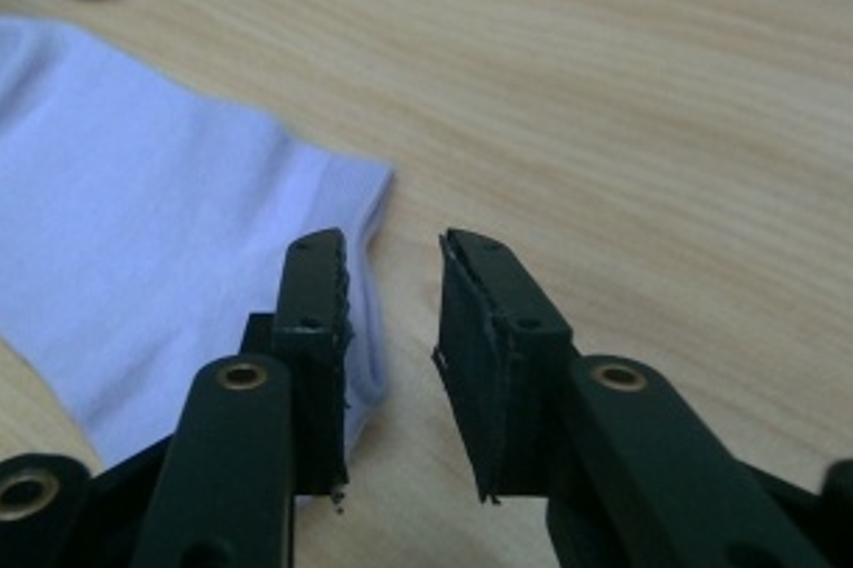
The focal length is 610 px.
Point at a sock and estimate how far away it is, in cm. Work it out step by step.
Position in the image: (96, 197)
Edges: (53, 390), (185, 90)
Size in pixels = √((185 - 53)² + (390 - 90)²) = 328 px
Physical size ≈ 8.9 cm
Distance = focal length · physical size / size in pixels = 610 · 8.9 / 328 = 16.6 cm
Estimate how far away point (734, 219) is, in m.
0.140
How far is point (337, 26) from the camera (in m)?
0.184
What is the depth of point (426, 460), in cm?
12.3
